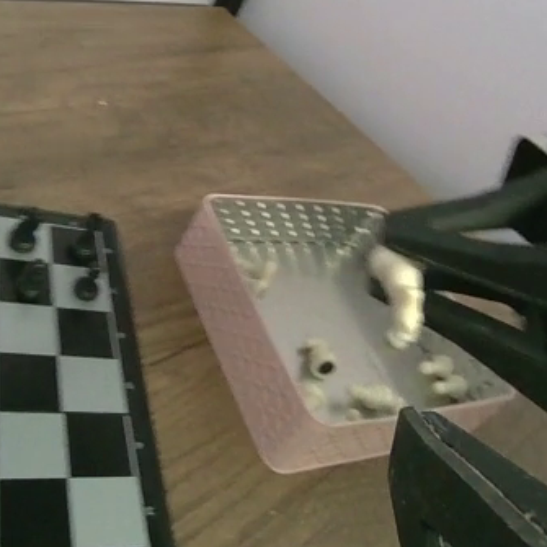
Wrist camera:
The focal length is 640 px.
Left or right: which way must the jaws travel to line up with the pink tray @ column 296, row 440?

right

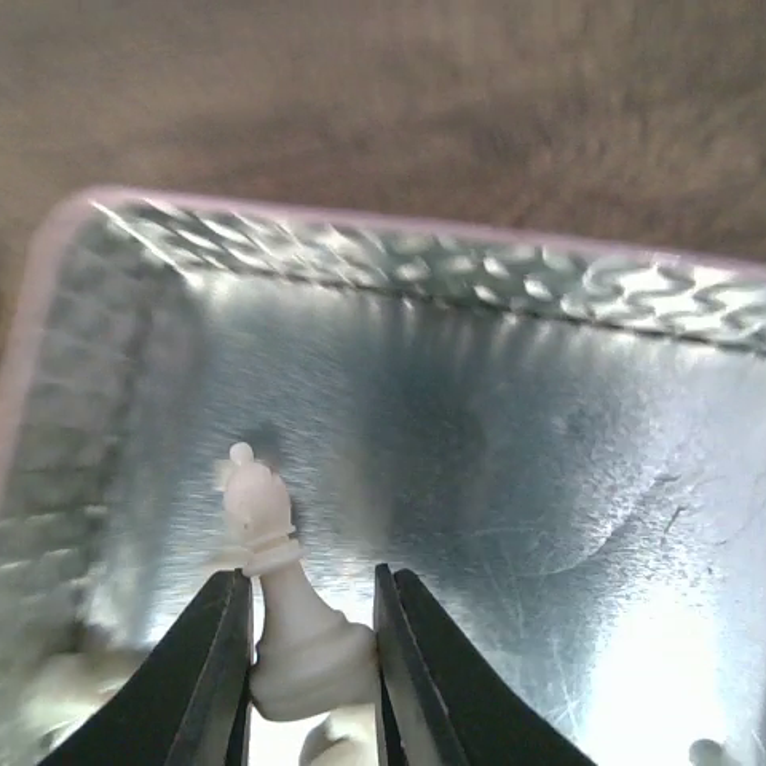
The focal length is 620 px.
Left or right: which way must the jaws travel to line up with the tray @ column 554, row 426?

right

